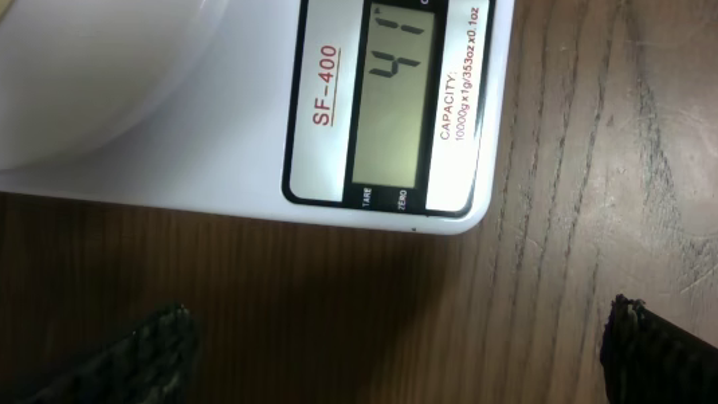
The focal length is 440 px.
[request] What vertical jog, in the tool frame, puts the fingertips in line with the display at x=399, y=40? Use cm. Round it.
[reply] 5 cm up.
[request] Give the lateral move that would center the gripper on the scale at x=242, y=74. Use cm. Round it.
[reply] 4 cm to the left.
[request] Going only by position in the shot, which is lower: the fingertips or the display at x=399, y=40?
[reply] The fingertips.
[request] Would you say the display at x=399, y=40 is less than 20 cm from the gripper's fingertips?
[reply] Yes.
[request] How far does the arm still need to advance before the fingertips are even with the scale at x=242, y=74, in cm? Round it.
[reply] Approximately 5 cm.
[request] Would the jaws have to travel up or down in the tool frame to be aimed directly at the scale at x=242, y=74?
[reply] Up.
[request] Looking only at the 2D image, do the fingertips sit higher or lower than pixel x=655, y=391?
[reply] Higher.
